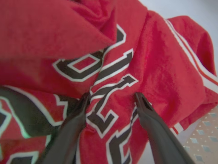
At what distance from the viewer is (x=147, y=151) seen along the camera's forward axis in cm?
12.4

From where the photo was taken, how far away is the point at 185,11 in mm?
139

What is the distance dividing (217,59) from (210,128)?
8.8 centimetres

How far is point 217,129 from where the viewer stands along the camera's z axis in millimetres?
99

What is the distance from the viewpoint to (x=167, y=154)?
0.055 meters

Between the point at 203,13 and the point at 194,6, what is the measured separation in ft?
0.049

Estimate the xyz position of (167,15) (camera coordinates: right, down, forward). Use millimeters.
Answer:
(75, -86, 142)

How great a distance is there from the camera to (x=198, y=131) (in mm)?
112

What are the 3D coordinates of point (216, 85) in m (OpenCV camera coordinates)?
(0.121, 0.004, 0.118)

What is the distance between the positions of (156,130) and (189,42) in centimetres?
10.6

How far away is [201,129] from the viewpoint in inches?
4.35

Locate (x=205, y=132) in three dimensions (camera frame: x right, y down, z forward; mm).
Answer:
(99, 52, 106)

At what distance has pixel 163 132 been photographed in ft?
0.212

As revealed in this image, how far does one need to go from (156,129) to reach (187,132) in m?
0.085

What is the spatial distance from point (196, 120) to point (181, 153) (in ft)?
0.281

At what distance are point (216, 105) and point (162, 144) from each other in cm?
10.2

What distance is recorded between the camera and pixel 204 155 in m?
0.093

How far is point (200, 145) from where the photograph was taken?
0.102 meters
